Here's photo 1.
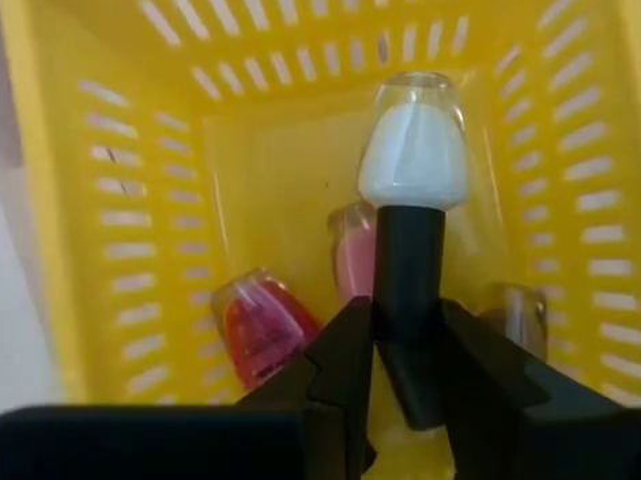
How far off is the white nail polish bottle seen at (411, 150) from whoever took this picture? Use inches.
around 3.9 inches
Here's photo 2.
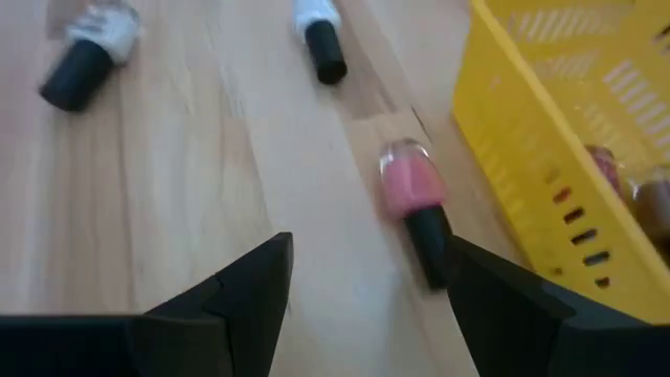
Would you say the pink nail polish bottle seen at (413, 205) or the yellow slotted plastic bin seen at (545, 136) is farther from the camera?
the pink nail polish bottle
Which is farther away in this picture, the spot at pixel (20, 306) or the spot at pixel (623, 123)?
the spot at pixel (623, 123)
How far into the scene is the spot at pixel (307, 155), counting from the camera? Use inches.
around 6.1 inches
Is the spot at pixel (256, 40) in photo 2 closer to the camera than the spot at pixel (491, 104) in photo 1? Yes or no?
no
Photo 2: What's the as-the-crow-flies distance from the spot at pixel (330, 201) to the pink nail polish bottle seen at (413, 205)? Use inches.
around 1.4 inches
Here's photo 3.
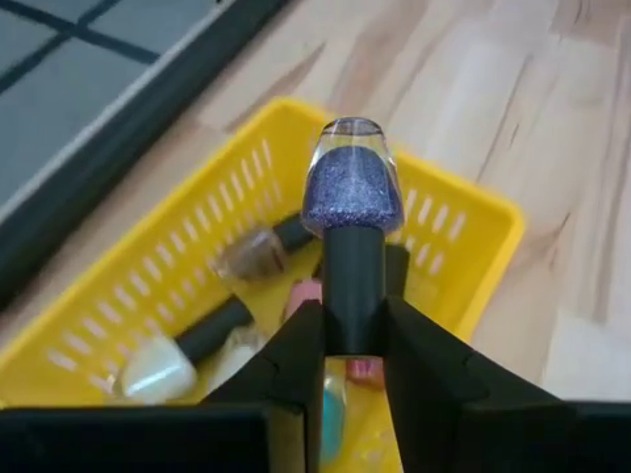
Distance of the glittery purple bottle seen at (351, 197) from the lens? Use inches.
around 4.3 inches
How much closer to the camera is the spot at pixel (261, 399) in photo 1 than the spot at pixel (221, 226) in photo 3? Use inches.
4.7 inches
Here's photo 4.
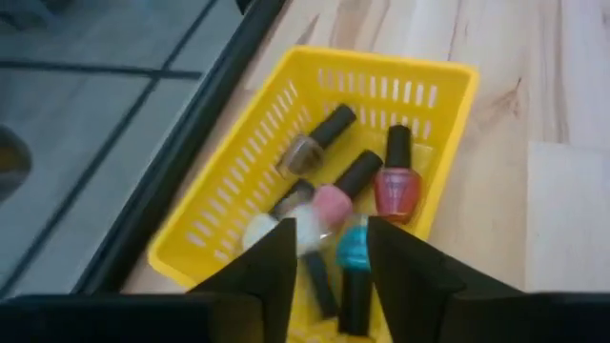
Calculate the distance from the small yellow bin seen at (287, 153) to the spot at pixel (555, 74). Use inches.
around 7.4 inches
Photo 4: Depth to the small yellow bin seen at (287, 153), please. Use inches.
around 7.8 inches
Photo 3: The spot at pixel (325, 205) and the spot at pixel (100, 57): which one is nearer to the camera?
the spot at pixel (325, 205)
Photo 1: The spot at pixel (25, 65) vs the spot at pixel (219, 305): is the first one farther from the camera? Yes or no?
no
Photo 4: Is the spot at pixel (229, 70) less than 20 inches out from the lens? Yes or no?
yes
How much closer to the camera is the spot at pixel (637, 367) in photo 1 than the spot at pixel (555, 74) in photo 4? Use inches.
5.0 inches
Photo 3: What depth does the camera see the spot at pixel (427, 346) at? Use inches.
around 3.0 inches
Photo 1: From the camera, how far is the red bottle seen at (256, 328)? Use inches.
around 4.8 inches
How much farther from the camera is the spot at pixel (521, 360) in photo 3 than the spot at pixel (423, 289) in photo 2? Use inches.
2.0 inches
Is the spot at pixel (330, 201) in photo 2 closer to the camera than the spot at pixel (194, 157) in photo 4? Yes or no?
yes
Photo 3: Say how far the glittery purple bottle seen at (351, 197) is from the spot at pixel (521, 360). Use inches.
around 5.0 inches
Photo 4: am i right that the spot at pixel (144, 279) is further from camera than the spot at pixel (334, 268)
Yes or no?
yes
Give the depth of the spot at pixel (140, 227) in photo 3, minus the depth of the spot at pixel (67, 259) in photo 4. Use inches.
-46.4 inches
